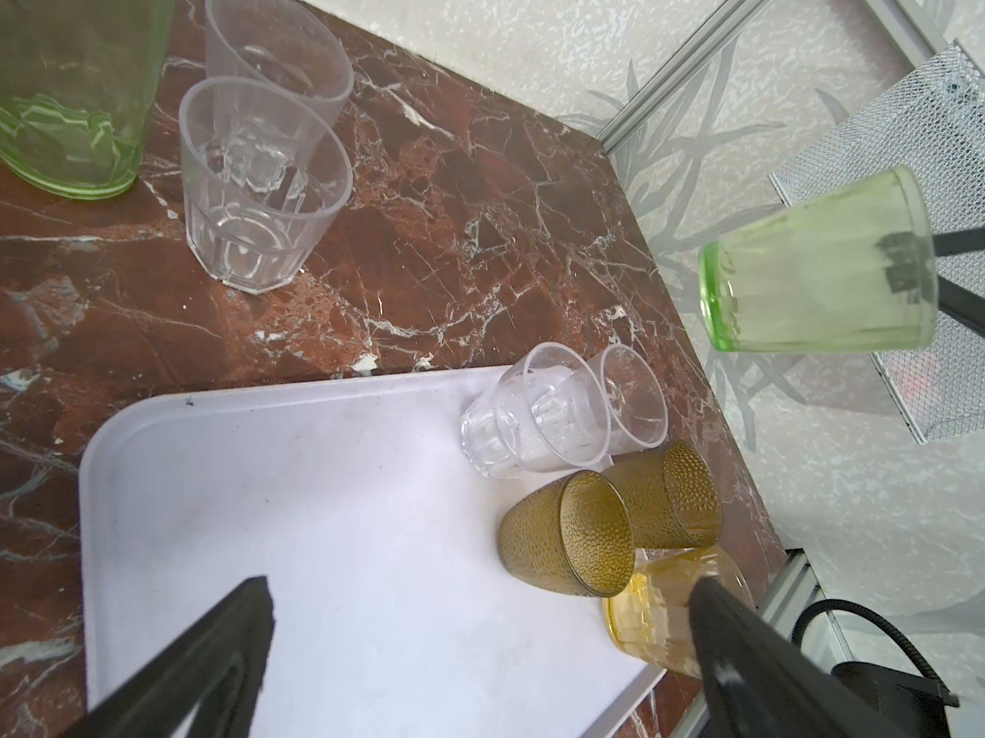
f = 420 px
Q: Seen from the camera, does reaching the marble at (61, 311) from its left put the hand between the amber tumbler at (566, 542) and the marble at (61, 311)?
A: no
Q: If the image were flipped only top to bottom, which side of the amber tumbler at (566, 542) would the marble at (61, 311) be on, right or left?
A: left
